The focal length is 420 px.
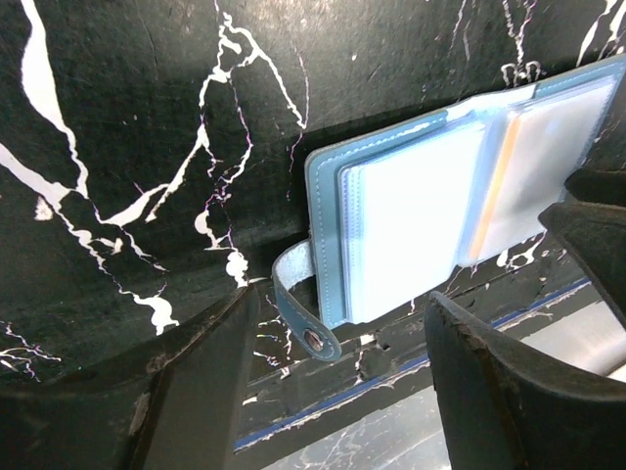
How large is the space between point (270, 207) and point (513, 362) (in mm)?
101

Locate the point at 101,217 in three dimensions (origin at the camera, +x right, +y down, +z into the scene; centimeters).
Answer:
(-6.3, -0.5, 13.1)

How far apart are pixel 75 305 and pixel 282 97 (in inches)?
3.87

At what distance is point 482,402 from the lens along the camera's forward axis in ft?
0.262

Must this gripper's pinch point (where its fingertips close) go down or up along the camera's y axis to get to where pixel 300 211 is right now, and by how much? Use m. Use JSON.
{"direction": "up", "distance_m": 0.028}

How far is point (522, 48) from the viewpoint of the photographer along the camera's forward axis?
15.4cm

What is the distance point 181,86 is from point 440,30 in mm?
84

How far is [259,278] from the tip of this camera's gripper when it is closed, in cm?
4.2

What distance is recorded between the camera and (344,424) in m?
0.328

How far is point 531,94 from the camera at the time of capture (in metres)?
0.164

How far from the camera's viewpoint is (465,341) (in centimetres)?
9.1

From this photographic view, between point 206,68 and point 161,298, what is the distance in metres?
0.087

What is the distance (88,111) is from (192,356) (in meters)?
0.068

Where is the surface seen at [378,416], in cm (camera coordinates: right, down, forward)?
(5.5, 15.3, 35.0)

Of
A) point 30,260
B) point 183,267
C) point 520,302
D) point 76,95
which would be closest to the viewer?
point 76,95

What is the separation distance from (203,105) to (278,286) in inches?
2.78

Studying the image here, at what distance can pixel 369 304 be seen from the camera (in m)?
0.199

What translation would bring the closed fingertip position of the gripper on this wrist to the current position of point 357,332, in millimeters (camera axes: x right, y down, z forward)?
(17, 38, 98)

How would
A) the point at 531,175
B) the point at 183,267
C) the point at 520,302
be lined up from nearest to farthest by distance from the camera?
the point at 183,267
the point at 531,175
the point at 520,302

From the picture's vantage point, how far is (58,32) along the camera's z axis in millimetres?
98

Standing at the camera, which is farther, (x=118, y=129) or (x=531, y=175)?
(x=531, y=175)

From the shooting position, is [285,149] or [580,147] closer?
[285,149]

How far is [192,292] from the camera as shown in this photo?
16.7 centimetres

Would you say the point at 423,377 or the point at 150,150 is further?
the point at 423,377

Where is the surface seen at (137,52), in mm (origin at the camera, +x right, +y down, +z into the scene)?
(-43, -44, 106)

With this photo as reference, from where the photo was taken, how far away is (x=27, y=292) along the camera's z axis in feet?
0.450

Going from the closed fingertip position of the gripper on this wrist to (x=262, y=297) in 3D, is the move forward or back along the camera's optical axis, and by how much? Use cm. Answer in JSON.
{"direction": "forward", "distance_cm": 3.7}
